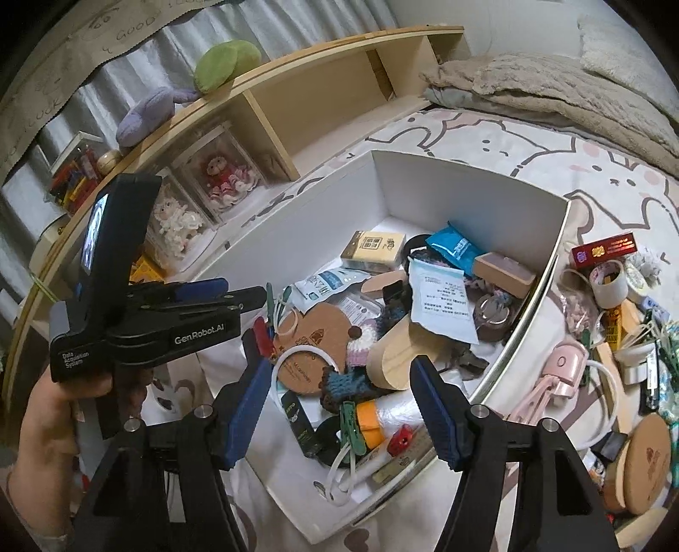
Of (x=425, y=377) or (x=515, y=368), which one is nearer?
(x=425, y=377)

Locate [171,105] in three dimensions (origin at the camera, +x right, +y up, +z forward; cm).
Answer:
(-30.8, 33.8, 30.8)

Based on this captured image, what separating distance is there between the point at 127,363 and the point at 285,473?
4.58 inches

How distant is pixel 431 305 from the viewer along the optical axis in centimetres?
22.1

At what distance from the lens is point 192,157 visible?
0.493 meters

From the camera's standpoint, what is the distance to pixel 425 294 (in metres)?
0.228

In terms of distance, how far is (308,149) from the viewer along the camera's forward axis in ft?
2.332

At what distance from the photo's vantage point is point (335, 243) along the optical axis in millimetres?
361

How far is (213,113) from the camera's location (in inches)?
17.22

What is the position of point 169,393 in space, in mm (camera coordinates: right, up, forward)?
(-341, -199, 412)

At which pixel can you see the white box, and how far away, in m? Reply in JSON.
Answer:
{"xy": [475, 190], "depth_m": 0.242}

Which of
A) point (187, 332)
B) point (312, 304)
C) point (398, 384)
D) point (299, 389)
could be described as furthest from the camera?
point (312, 304)

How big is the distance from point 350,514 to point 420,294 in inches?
7.24

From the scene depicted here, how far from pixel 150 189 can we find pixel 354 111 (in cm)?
95.6

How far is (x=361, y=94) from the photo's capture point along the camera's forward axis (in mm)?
796

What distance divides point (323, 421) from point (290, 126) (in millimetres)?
838

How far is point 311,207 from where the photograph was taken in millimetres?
309

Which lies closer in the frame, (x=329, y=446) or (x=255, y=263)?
(x=329, y=446)
